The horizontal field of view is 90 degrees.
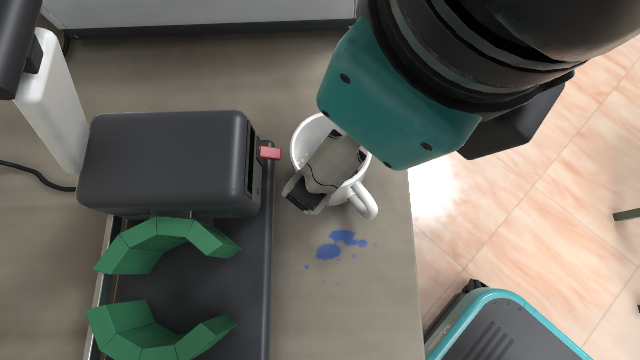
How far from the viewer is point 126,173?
28.5 centimetres

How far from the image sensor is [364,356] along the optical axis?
1.131 feet

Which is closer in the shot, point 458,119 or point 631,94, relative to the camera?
point 458,119

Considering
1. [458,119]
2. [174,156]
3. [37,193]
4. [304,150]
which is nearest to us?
[458,119]

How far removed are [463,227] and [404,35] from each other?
129.3 centimetres

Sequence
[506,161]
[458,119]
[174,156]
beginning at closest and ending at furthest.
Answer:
[458,119]
[174,156]
[506,161]

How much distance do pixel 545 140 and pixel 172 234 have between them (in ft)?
4.950

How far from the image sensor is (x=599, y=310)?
1.146 metres

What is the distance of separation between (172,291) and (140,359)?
83 millimetres

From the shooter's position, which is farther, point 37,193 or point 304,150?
point 37,193

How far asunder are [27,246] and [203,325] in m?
0.288

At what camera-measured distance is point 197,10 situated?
415 mm

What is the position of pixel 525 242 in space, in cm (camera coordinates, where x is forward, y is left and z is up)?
(122.1, -78.3, -23.8)

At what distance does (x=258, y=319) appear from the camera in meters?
0.331

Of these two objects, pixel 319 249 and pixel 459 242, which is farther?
pixel 459 242

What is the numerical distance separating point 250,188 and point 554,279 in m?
1.328

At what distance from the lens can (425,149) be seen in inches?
4.12

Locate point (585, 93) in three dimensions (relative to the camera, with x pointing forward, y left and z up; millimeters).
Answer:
(1385, -1149, 374)

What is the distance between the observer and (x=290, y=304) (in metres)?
0.362

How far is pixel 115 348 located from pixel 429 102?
313mm

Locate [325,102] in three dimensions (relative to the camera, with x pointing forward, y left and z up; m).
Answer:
(0.127, -0.002, 0.031)

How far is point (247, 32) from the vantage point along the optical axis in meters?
0.453

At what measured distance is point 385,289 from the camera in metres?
0.363
